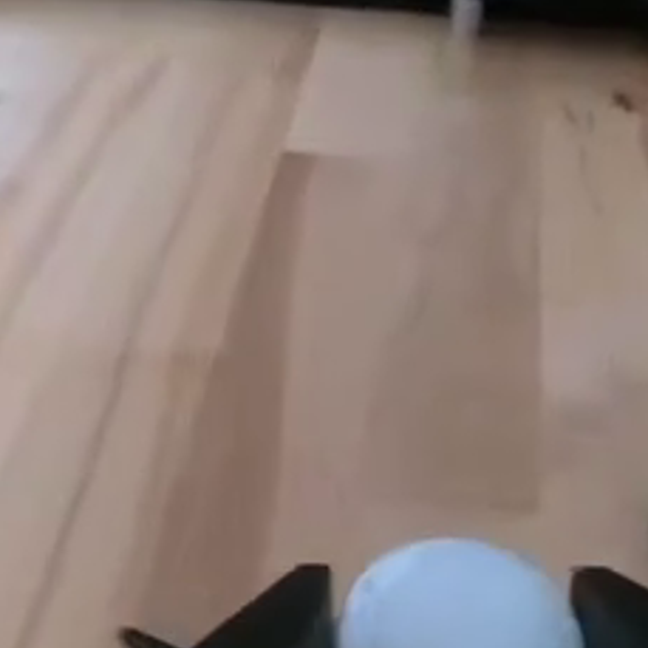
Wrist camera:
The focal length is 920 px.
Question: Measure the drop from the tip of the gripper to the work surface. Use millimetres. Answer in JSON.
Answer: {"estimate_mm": 90}

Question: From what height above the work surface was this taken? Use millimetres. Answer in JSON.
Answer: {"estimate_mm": 186}

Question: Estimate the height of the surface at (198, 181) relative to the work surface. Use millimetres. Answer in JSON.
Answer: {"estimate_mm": 0}

